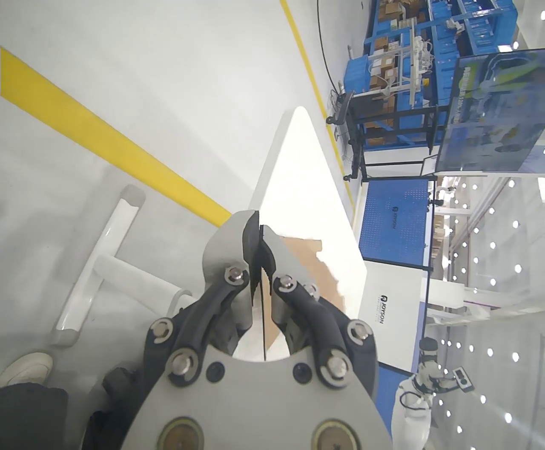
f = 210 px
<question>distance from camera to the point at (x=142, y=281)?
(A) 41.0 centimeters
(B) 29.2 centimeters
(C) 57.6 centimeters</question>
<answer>(A) 41.0 centimeters</answer>
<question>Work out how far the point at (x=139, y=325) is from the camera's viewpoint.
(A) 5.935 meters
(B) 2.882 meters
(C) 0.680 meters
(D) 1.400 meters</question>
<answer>(C) 0.680 meters</answer>
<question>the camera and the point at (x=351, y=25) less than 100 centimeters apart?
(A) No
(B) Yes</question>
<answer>(A) No</answer>
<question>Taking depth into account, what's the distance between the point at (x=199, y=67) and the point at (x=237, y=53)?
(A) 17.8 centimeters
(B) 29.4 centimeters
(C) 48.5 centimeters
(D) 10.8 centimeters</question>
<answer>(B) 29.4 centimeters</answer>
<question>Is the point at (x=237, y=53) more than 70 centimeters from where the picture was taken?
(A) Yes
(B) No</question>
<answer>(A) Yes</answer>
